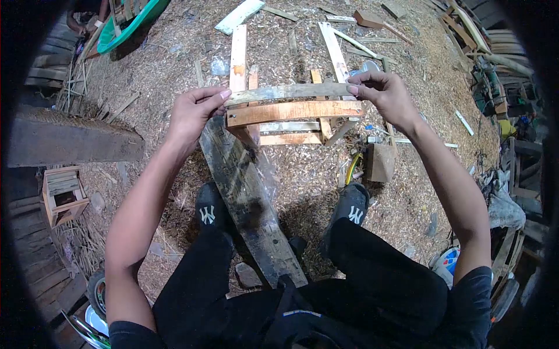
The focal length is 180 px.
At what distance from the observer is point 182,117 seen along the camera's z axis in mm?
227

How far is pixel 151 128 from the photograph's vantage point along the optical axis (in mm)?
449

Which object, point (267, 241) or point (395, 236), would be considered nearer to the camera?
point (267, 241)

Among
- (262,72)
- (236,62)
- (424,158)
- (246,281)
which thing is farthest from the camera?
(246,281)

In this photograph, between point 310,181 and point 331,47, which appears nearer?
point 331,47

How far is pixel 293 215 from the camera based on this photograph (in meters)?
0.562

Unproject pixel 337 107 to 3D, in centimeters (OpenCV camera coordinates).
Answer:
(9.5, -12.5, 27.8)

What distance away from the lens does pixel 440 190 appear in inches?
8.56

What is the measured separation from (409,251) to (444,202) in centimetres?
57.1

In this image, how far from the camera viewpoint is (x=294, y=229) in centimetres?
56.8

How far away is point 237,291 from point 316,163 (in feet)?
1.873

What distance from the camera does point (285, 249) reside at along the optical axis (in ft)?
1.670

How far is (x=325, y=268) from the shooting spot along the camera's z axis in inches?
22.77

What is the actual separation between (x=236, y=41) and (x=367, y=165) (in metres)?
0.500

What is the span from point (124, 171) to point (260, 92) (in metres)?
0.621

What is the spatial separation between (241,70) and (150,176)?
0.780 feet

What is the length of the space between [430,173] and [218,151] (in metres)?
0.492

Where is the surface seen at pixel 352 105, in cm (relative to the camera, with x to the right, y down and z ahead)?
(12.5, -13.1, 27.8)

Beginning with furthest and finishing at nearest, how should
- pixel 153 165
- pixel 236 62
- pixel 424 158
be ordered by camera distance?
1. pixel 236 62
2. pixel 424 158
3. pixel 153 165

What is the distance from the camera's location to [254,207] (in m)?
0.488

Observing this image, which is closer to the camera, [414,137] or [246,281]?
[414,137]

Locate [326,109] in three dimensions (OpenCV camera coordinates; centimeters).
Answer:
(7.4, -11.8, 27.7)

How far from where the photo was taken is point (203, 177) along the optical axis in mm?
537
